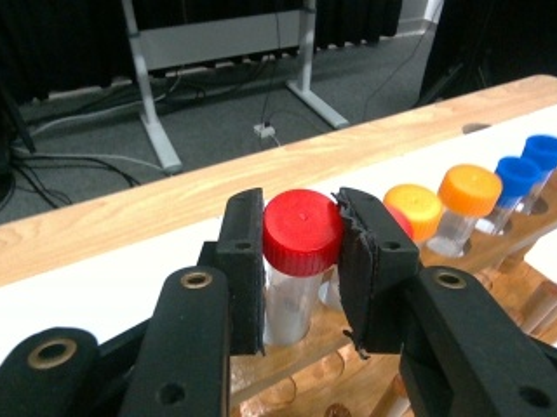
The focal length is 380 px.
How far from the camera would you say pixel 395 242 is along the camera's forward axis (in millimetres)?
77

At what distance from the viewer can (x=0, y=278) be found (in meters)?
0.280

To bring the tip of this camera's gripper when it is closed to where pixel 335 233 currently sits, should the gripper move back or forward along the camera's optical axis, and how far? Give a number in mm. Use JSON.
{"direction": "back", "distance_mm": 20}

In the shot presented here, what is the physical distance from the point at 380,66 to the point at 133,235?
86.00 inches

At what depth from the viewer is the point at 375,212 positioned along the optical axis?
0.091m

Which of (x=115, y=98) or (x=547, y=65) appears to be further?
(x=115, y=98)

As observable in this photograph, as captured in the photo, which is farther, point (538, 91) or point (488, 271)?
point (538, 91)

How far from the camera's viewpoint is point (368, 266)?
3.04 inches

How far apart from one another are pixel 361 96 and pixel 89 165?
51.04 inches

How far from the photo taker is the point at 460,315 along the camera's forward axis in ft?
0.202

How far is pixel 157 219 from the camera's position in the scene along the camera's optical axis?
33.6 cm

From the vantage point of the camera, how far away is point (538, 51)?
119.7 cm

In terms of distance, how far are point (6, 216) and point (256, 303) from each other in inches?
56.39

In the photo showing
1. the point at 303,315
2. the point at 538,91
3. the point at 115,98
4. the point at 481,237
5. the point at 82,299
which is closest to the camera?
the point at 303,315

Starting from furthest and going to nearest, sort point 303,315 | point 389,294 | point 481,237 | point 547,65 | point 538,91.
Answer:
point 547,65
point 538,91
point 481,237
point 303,315
point 389,294

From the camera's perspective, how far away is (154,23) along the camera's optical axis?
5.683 feet

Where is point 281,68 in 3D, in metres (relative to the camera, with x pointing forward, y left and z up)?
(2.154, -0.013, 0.798)

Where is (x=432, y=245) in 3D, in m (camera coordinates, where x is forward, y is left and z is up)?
(0.173, -0.069, -0.017)

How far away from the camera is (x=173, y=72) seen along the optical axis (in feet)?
6.471

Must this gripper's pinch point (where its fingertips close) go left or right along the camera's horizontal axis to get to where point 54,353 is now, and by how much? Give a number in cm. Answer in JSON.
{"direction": "left", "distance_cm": 4.0}

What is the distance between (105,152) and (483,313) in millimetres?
1621

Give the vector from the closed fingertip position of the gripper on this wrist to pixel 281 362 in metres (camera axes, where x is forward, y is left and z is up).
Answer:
(0.011, 0.005, -0.043)

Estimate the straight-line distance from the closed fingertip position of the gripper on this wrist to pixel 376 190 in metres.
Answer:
0.248

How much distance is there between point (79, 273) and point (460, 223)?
250 mm

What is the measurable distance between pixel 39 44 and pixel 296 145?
1773 mm

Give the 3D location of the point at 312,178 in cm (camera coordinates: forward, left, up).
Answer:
(38.9, -3.4, 3.1)

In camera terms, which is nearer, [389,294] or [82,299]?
[389,294]
